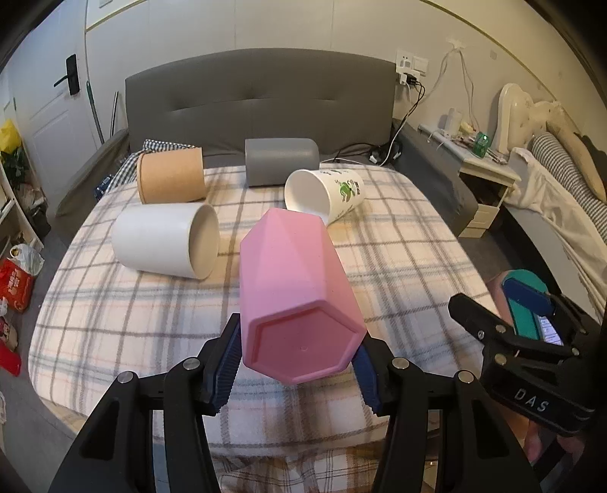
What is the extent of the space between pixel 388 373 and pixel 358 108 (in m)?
0.980

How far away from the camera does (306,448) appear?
12.7cm

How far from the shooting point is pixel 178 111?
72.0cm

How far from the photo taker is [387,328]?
0.631ft

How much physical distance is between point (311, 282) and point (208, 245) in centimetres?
17.5

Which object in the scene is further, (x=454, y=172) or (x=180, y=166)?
(x=454, y=172)

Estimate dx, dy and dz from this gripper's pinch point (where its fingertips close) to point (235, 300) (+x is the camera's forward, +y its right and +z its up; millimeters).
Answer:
(76, -54, -2)

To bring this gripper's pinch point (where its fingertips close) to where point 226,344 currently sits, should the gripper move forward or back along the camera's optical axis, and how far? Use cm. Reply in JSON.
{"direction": "back", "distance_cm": 4.3}

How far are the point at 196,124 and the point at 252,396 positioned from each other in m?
0.973

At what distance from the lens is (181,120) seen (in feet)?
2.448

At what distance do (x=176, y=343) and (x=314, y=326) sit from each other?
14.8 cm

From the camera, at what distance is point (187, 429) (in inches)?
1.78

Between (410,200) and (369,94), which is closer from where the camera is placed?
(410,200)

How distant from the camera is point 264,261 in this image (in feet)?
0.354

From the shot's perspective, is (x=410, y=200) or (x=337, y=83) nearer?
(x=410, y=200)

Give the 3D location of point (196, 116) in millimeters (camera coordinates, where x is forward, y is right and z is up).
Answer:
(748, -398, 578)

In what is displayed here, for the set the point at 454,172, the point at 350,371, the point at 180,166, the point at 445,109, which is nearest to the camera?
the point at 350,371

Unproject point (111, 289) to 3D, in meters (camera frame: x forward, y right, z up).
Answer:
(0.201, -0.206, -0.033)

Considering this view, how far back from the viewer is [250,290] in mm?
99

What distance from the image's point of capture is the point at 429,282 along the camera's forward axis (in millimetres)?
228

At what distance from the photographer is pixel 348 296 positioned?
0.316 feet

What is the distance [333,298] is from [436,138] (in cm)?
112.8

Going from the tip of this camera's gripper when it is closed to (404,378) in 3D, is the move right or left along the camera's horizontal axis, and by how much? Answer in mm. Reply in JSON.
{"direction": "right", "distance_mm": 38}

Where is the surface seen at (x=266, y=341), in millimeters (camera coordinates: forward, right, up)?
(88, -11, -32)

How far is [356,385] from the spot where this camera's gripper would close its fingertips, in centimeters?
8.4

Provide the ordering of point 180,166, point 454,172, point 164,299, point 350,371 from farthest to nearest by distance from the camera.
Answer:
1. point 454,172
2. point 180,166
3. point 164,299
4. point 350,371

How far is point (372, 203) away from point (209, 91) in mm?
820
